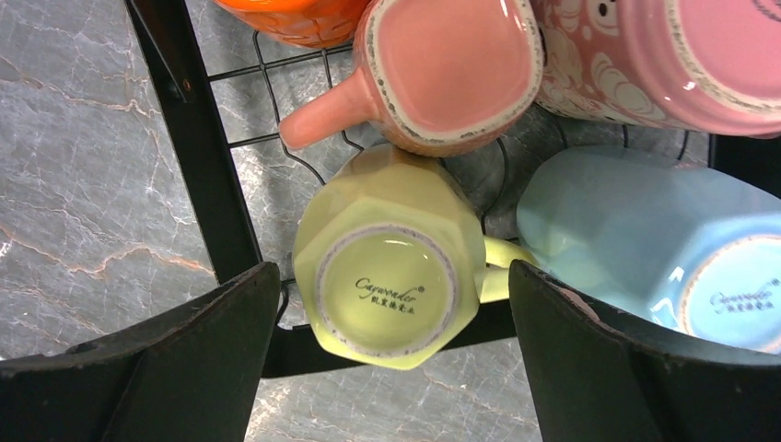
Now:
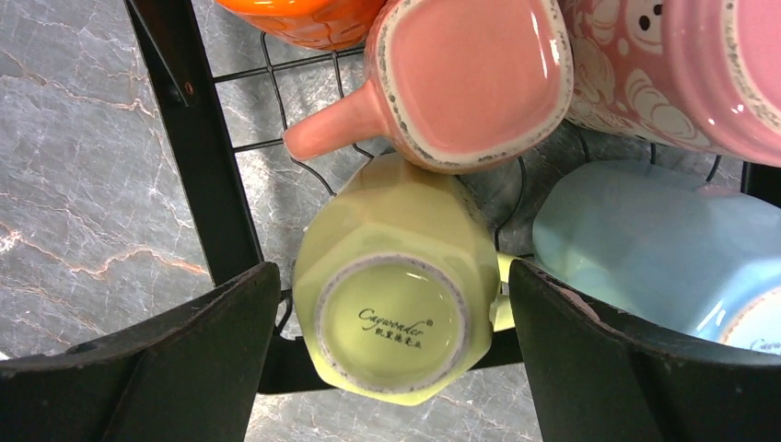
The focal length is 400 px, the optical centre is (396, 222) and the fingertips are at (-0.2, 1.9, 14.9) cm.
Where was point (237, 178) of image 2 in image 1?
[233, 172]
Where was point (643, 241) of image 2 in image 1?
[615, 214]
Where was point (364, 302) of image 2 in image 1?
[360, 271]
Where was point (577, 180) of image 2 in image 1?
[556, 165]
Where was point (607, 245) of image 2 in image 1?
[585, 222]
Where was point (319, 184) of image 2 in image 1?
[311, 177]
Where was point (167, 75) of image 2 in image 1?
[166, 73]
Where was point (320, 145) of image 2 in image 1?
[313, 132]
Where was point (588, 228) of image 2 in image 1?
[567, 208]
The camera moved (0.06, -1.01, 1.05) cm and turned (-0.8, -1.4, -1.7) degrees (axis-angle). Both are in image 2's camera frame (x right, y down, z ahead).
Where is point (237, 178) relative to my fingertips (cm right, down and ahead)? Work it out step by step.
In image 1: (233, 172)
Lens distortion: small
Without the rotation = (233, 172) rotated by (0.8, 1.4, 1.7) degrees = (246, 162)
Disparity in y = 162 - 178 = -16 px
Pixels from centre = 162 - 222 = -60 px
Depth = (focal length * move down - pixels from centre * move ahead) / disparity = (400 * (-1.01) - (-60) * 1.05) / (-16) = (-404 - (-63)) / (-16) = -341 / (-16) = 21.3 cm
Right of the camera = (x - centre x) * depth / focal length = (237 - 396) * 21.3 / 400 = -8.5 cm
Down from the camera = (y - centre y) * depth / focal length = (178 - 222) * 21.3 / 400 = -2.3 cm
Offset = (right, down, depth) - fingertips = (-8.5, -2.3, 21.3) - (-0.2, 1.9, 14.9) = (-8.3, -4.2, 6.4) cm
Is that point where the fingertips would close? no
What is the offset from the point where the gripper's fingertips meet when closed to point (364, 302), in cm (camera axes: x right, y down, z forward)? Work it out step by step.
In image 1: (360, 271)
Lens distortion: small
Without the rotation = (360, 271) rotated by (0.8, 1.4, 1.7) degrees = (369, 264)
Disparity in y = 264 - 302 = -38 px
Pixels from centre = 264 - 222 = 42 px
Depth = (focal length * move down - pixels from centre * move ahead) / disparity = (400 * (-1.01) - 42 * 1.05) / (-38) = (-404 - 44.1) / (-38) = -448.1 / (-38) = 11.8 cm
Right of the camera = (x - centre x) * depth / focal length = (364 - 396) * 11.8 / 400 = -0.9 cm
Down from the camera = (y - centre y) * depth / focal length = (302 - 222) * 11.8 / 400 = 2.4 cm
Offset = (right, down, depth) - fingertips = (-0.9, 2.4, 11.8) - (-0.2, 1.9, 14.9) = (-0.7, 0.5, -3.1) cm
Is that point where the fingertips would close? no
